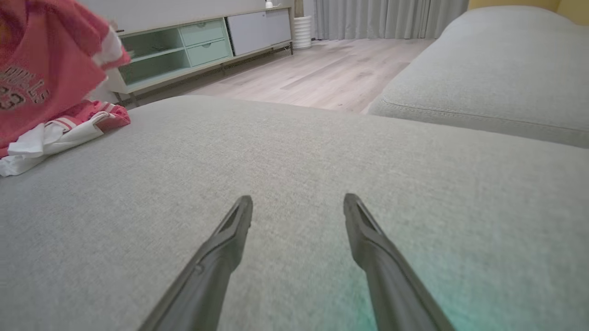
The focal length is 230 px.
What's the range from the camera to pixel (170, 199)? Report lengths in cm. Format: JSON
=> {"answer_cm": 16.7}
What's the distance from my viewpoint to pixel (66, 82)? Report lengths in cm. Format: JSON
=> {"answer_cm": 29.8}
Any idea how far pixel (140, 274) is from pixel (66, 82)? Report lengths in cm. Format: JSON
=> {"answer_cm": 34.9}
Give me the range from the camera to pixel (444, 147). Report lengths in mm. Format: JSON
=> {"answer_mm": 186}
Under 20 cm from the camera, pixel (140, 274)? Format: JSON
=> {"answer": true}
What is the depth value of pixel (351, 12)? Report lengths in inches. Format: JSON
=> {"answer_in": 122.4}
